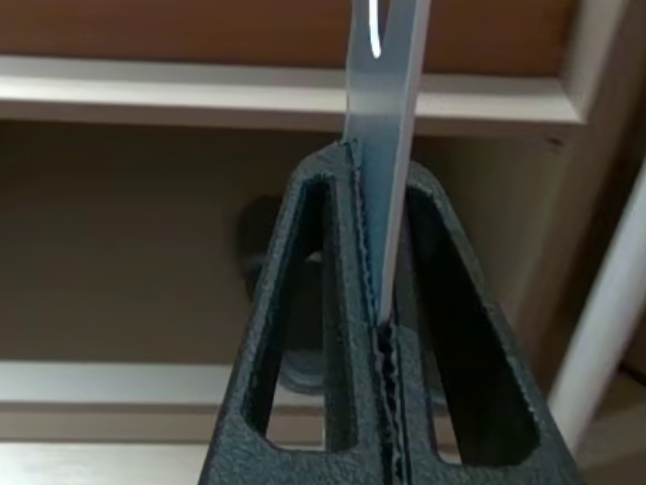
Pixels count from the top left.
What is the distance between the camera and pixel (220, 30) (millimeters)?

The camera is separated from pixel (220, 30) by 691 mm.

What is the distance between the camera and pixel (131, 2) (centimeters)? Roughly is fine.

Pixel (131, 2) lies at roughly 67 cm from the camera.

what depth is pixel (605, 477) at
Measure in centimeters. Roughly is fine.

Seen from the camera, pixel (605, 477) lies at a depth of 98 cm.

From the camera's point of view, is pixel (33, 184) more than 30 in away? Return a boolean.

true

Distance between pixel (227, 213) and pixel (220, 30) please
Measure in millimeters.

The Euclidean distance from pixel (227, 213) to pixel (220, 30) measures 436 mm.

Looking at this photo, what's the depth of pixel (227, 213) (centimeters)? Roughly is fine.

The camera is separated from pixel (227, 213) by 111 cm.

